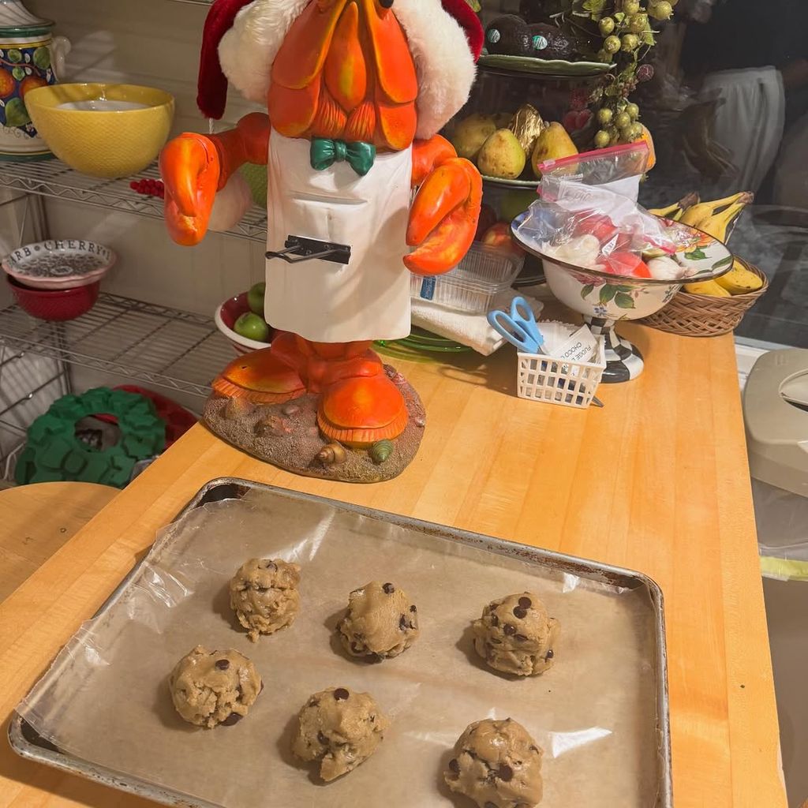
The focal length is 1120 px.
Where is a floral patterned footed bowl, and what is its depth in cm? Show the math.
Position in the image: (626, 295)
Opposite edges: (565, 304), (731, 267)
Apparent size = sqrt((731 - 565)**2 + (304 - 267)**2) = 170 px
Real size ~ 24.6 cm
Depth = focal length * real size / apparent size = 1120 * 24.6 / 170 = 162.1 cm
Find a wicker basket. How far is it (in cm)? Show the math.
Position in the image: (705, 311)
Opposite edges: (639, 321), (767, 289)
Apparent size = sqrt((767 - 639)**2 + (321 - 289)**2) = 132 px
Real size ~ 21.0 cm
Depth = focal length * real size / apparent size = 1120 * 21.0 / 132 = 178.2 cm
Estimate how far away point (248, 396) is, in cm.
152.5
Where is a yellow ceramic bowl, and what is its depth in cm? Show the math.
Position in the image: (102, 125)
Opposite edges: (28, 113), (167, 132)
Apparent size = sqrt((167 - 28)**2 + (132 - 113)**2) = 140 px
Real size ~ 21.0 cm
Depth = focal length * real size / apparent size = 1120 * 21.0 / 140 = 168.0 cm
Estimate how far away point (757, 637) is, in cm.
131.6
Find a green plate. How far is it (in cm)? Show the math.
Position in the image: (544, 66)
Opposite edges: (479, 61), (610, 69)
Apparent size = sqrt((610 - 479)**2 + (69 - 61)**2) = 131 px
Real size ~ 18.4 cm
Depth = focal length * real size / apparent size = 1120 * 18.4 / 131 = 157.3 cm
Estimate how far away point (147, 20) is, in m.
1.815
